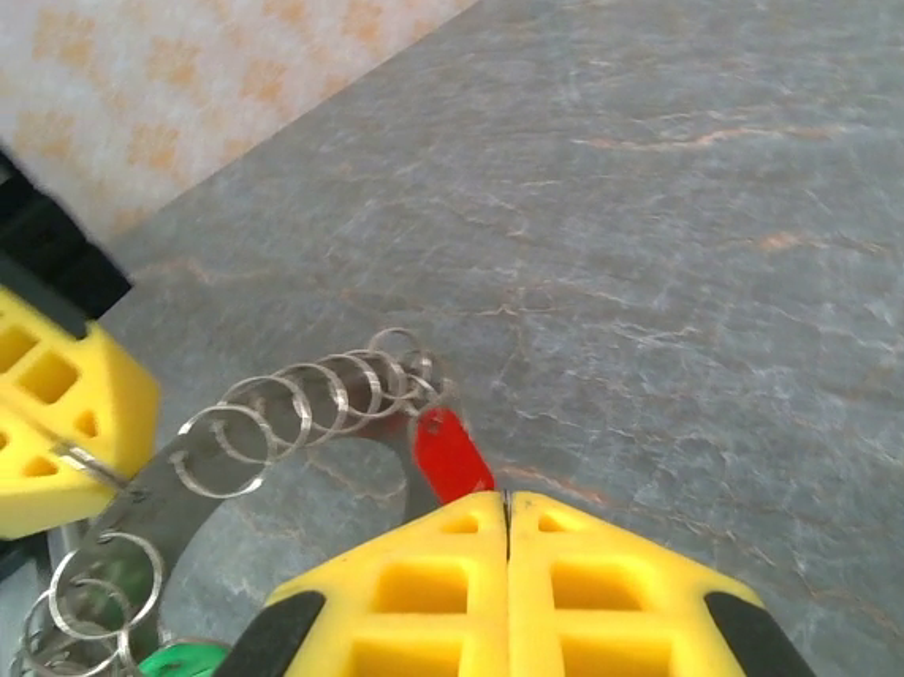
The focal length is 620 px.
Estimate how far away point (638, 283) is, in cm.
33.6
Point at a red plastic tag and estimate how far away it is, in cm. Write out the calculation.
Position in the image: (455, 470)
Endpoints: (422, 473), (473, 442)
Apparent span = √((473 − 422)² + (473 − 442)²) = 60 px
Actual span ≈ 2.0 cm
Distance = focal length × actual span ÷ apparent span = 620 × 2.0 ÷ 60 = 20.7 cm
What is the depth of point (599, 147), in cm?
44.3
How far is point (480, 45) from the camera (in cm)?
65.9
